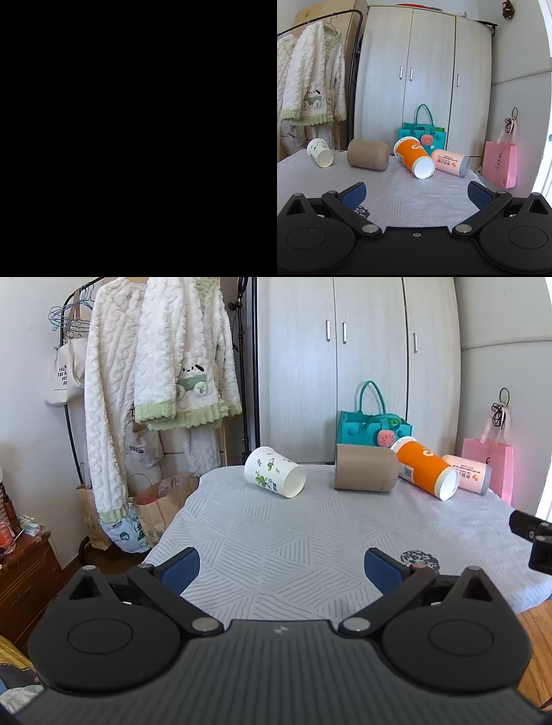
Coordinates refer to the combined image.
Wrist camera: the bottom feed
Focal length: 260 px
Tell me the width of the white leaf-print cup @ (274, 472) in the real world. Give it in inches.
Best guess: 2.3 inches.
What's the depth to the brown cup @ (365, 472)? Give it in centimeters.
Its depth is about 39.2 centimeters.
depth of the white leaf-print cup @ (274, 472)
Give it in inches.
Approximately 15.3 inches.
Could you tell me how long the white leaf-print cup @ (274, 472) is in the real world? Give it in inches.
4.0 inches.
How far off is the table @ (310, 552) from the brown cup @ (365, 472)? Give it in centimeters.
I'd say 18.4 centimeters.
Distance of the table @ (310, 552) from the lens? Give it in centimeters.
The depth is 27.4 centimeters.
